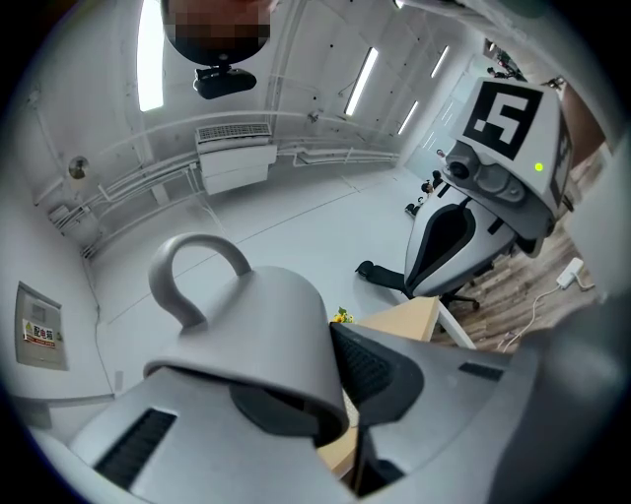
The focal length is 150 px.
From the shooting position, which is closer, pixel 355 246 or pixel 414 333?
pixel 414 333

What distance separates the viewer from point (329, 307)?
127.8cm

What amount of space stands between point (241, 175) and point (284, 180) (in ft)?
2.554

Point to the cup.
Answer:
(246, 335)

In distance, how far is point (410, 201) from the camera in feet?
10.465

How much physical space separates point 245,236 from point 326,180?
1749mm

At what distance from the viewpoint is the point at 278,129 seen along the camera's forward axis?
185.7 cm

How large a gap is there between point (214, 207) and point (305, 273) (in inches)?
50.97

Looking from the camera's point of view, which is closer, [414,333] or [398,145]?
[414,333]

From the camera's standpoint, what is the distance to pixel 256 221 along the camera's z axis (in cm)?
154.7

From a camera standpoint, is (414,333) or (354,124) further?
(354,124)

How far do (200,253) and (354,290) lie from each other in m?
1.526

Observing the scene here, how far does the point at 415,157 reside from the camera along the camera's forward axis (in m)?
3.794

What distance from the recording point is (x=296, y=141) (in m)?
1.868

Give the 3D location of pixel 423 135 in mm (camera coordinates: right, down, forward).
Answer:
(3150, -3453, 3203)

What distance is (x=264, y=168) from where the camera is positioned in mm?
1607

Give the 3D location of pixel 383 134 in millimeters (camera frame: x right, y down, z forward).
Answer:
(1920, -3438, 3512)

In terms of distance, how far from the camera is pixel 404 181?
3.956m
